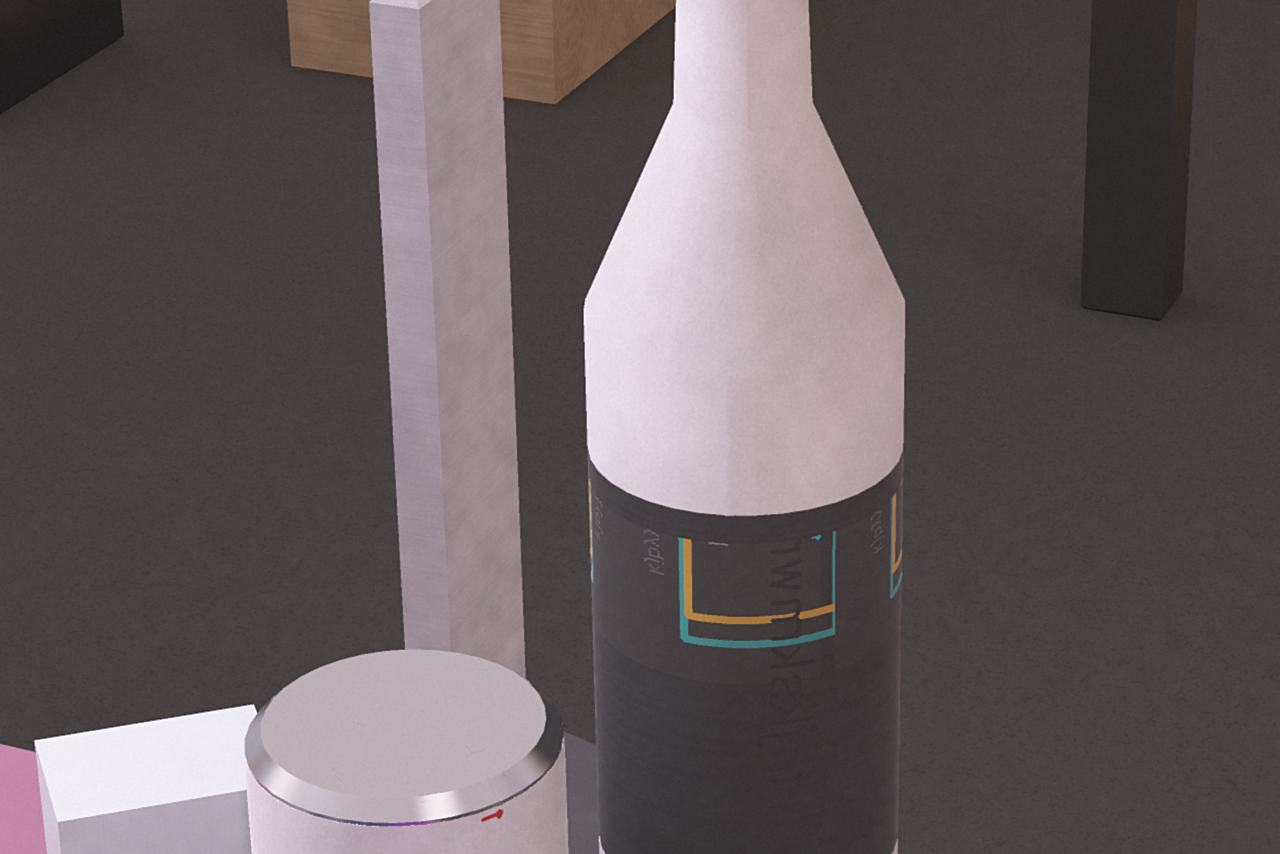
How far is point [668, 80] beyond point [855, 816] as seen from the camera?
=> Just about 2.99 m.
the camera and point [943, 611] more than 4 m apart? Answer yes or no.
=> No
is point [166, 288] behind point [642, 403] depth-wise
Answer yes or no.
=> Yes
